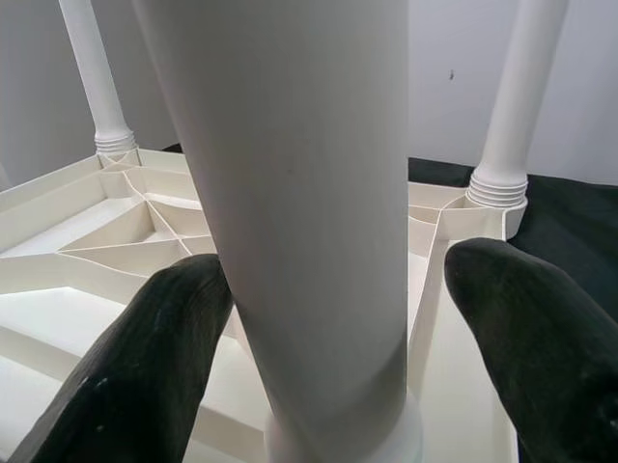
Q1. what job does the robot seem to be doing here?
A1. putting together a small table

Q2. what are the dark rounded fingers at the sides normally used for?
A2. gripping and holding things

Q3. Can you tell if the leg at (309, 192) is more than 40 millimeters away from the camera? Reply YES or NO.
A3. YES

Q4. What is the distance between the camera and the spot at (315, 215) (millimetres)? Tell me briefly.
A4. The spot at (315, 215) lies at roughly 61 millimeters from the camera.

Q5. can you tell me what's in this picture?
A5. a close-up of a white tube between two dark gripper fingers, with an upside-down white plastic tabletop and two more legs standing on it behind.

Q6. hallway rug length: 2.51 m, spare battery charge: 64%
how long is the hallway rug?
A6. the hallway rug is 2.51 m long.

